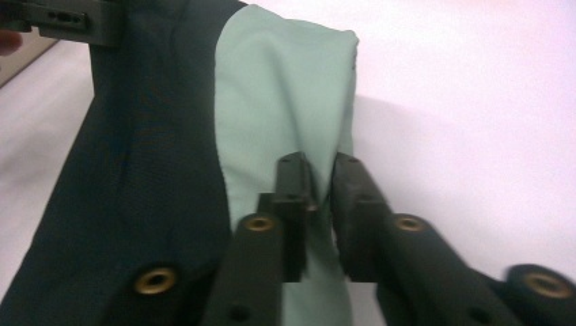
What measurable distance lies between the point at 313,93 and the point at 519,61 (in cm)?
22.3

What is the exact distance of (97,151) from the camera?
18.7cm

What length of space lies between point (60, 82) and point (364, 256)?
341 mm

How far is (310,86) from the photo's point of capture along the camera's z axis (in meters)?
0.11

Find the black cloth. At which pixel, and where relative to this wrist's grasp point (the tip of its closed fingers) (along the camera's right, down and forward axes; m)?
(136, 169), offset (-0.102, -0.005, 0.069)

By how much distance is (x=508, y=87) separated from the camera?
0.22m

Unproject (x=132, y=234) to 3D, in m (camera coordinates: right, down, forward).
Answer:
(-0.088, 0.040, 0.168)

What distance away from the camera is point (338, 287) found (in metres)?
0.09

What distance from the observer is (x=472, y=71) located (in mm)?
234

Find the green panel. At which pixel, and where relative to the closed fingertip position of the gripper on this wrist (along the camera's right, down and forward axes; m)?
(285,107), offset (-0.009, -0.032, 0.010)

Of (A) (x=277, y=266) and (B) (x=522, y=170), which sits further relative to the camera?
(B) (x=522, y=170)

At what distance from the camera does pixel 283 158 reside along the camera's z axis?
0.10 metres

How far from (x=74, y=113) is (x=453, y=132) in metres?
0.32

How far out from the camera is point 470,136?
0.669 feet

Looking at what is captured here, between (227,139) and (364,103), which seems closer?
(227,139)

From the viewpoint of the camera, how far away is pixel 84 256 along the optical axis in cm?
16.4

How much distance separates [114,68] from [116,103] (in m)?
0.02

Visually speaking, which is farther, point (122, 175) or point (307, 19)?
point (307, 19)

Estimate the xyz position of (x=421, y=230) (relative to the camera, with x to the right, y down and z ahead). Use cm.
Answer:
(3.1, 1.5, 6.9)
